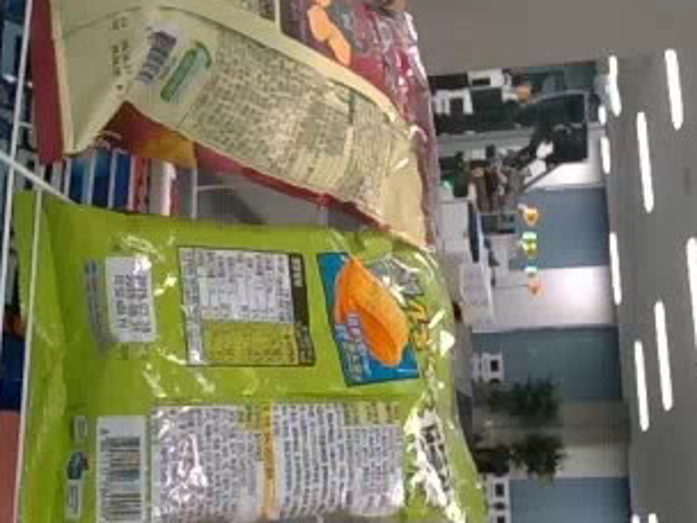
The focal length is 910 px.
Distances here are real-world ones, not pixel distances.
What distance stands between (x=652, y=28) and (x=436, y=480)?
79.03 inches

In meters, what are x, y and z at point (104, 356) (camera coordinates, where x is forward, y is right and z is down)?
(0.392, -0.106, 0.042)

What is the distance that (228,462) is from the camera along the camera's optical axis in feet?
1.308

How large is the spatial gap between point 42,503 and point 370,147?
23.9 centimetres

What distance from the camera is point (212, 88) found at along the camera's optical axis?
417mm

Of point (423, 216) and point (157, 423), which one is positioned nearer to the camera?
point (157, 423)

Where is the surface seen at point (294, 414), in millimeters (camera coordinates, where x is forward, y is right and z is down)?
(419, -25, 71)

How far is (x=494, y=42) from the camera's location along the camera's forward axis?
240.6 cm

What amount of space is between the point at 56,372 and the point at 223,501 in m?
0.093

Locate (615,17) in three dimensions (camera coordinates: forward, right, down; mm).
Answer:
(2198, 644, -589)

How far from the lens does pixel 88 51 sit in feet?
1.295

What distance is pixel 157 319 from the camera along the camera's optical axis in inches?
15.74

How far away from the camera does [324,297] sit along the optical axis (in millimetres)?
448

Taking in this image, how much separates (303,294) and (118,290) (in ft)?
0.298

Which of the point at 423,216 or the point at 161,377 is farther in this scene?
the point at 423,216

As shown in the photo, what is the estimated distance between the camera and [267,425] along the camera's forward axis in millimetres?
411

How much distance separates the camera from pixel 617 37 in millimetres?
2274

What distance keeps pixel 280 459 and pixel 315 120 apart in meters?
0.168

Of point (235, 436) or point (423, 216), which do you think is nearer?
point (235, 436)

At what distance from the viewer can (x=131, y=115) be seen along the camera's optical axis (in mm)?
425
